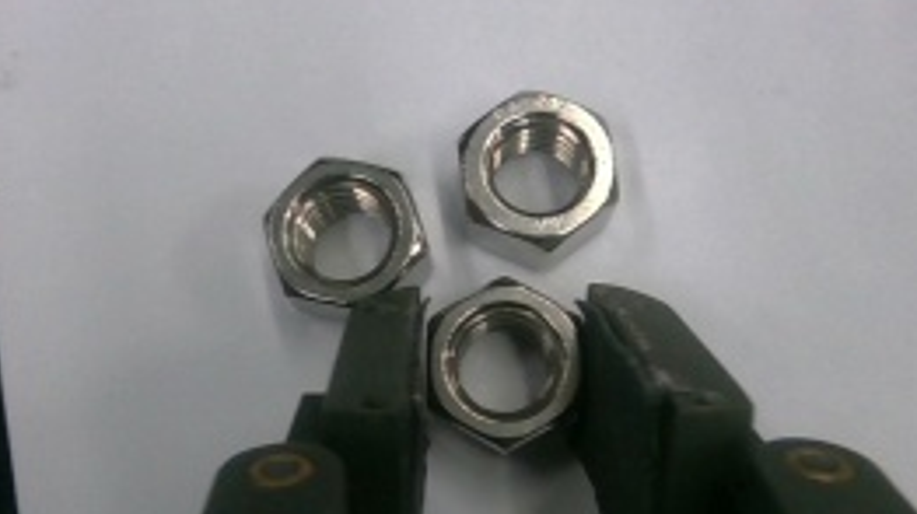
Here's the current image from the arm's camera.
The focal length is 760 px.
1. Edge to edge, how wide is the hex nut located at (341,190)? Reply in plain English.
Somewhere near 2.0 cm.
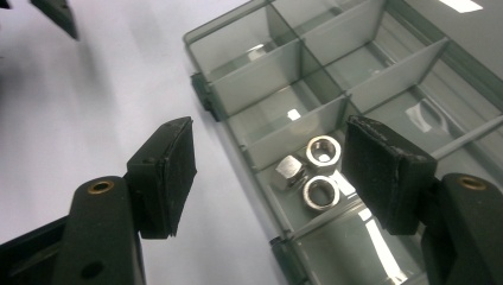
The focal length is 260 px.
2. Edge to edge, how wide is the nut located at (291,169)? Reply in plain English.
Somewhere near 1.5 cm.
